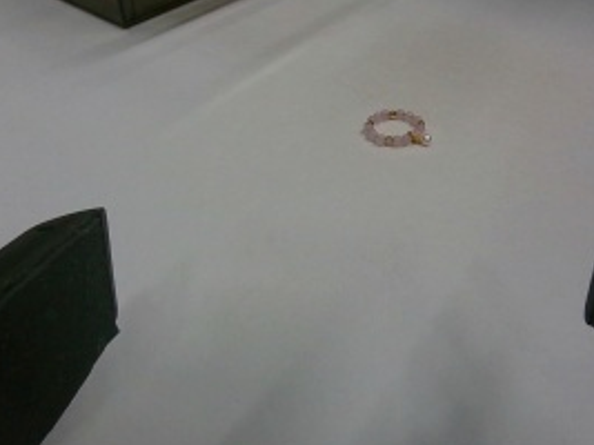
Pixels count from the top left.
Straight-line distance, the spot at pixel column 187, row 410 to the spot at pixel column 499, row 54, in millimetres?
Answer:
around 257 mm
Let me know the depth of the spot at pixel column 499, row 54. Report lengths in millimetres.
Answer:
around 279 mm
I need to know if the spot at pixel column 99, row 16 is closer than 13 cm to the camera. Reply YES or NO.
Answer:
NO
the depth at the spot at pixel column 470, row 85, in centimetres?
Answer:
around 25.3 cm
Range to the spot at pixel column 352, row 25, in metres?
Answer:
around 0.293 m
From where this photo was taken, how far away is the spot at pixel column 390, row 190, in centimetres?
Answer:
around 19.4 cm
